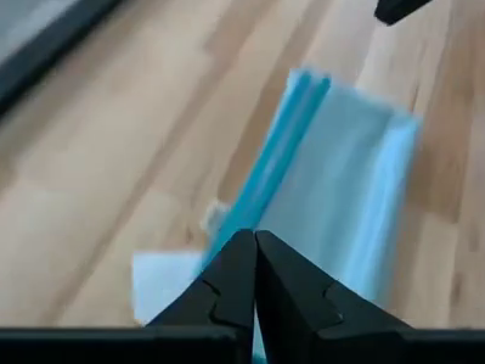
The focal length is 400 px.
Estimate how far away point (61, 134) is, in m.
0.22
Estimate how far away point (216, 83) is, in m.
0.26
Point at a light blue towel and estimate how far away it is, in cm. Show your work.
Position in the image: (322, 191)
Edges: (254, 165), (400, 201)
Apparent size = sqrt((400 - 254)^2 + (201 - 165)^2) = 150 px
Actual size: about 8.9 cm
Depth = focal length * actual size / apparent size = 400 * 8.9 / 150 = 23.7 cm
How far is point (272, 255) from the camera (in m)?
0.09
